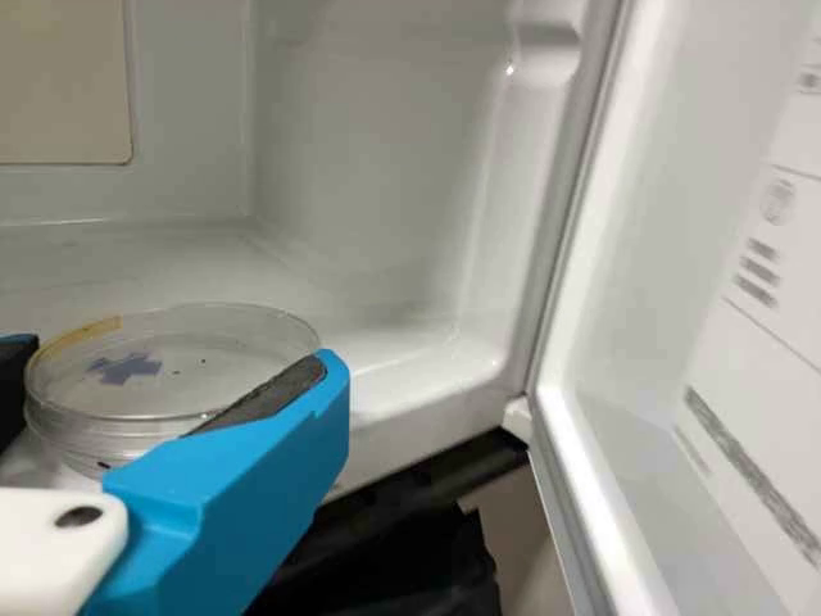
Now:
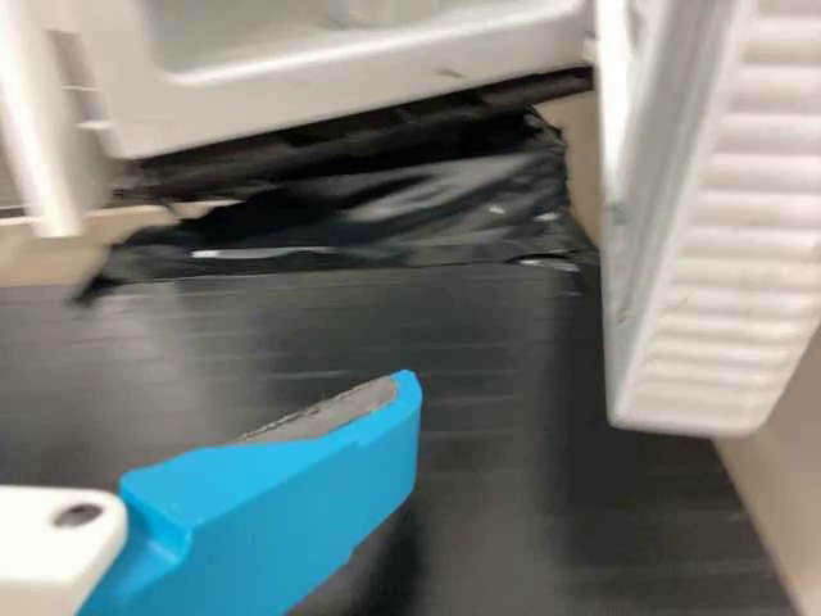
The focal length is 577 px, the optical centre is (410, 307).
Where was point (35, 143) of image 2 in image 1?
out of view
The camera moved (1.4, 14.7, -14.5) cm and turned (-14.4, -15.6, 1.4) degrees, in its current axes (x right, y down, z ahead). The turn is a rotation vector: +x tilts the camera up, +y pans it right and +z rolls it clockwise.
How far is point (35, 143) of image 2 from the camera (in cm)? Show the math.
Same point in image 1: out of view, so can't triangulate
Estimated depth ≈ 30.2 cm
